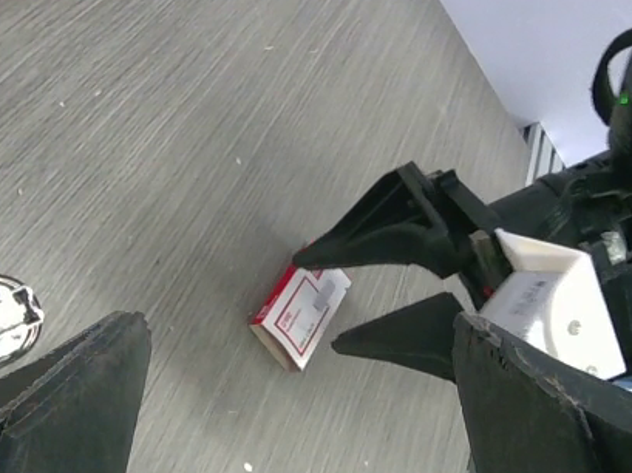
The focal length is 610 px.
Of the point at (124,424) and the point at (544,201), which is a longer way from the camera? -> point at (544,201)
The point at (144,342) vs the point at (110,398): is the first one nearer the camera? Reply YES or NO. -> NO
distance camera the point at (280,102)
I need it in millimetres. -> 406
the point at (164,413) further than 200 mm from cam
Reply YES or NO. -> YES
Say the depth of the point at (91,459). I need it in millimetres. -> 107
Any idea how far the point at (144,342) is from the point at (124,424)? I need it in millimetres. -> 24
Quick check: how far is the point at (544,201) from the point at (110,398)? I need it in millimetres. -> 220
